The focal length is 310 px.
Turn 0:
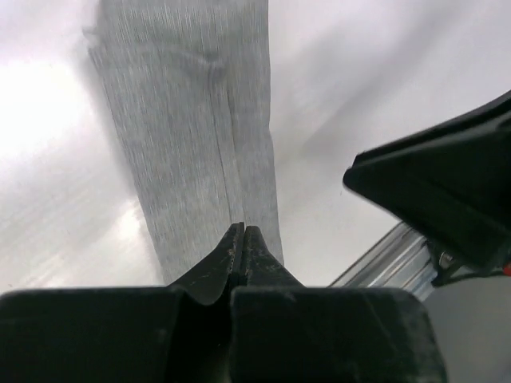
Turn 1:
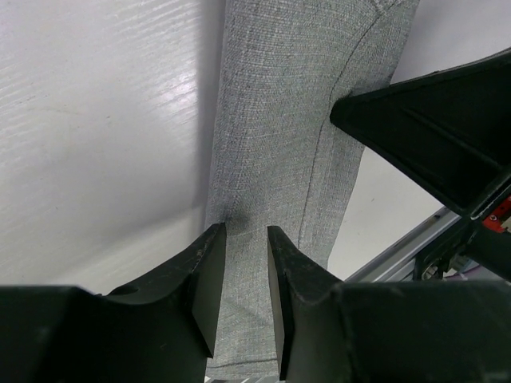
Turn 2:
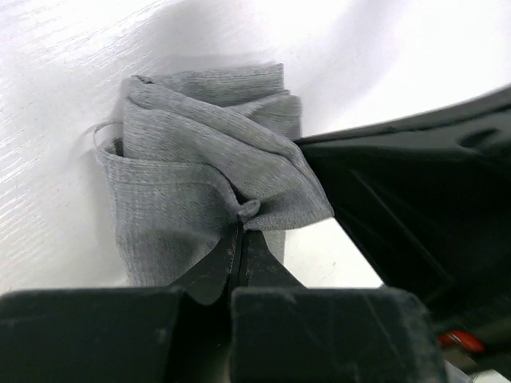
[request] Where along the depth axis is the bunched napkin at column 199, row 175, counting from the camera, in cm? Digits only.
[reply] 13
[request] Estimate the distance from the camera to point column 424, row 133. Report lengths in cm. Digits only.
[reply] 9
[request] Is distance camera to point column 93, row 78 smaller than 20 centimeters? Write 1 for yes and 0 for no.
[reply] 1
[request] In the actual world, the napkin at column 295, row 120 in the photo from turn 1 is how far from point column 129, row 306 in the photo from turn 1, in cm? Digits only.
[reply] 13
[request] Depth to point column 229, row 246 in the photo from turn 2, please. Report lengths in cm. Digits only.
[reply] 11
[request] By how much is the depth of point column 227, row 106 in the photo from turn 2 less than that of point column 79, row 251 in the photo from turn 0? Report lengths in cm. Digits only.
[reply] 6
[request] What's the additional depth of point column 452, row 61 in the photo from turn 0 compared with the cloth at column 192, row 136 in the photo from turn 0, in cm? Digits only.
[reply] 8
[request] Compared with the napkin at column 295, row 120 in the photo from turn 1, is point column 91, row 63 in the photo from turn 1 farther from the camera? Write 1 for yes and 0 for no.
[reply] 0
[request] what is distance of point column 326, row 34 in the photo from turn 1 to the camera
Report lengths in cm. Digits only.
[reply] 14
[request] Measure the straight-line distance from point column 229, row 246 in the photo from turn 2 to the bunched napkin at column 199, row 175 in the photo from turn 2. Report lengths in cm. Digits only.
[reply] 3
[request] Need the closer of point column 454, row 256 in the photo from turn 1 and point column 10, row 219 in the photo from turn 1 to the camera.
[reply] point column 10, row 219 in the photo from turn 1
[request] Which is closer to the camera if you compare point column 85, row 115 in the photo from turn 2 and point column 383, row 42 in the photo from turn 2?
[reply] point column 85, row 115 in the photo from turn 2
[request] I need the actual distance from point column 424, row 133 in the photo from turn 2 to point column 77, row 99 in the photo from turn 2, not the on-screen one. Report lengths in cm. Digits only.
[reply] 12
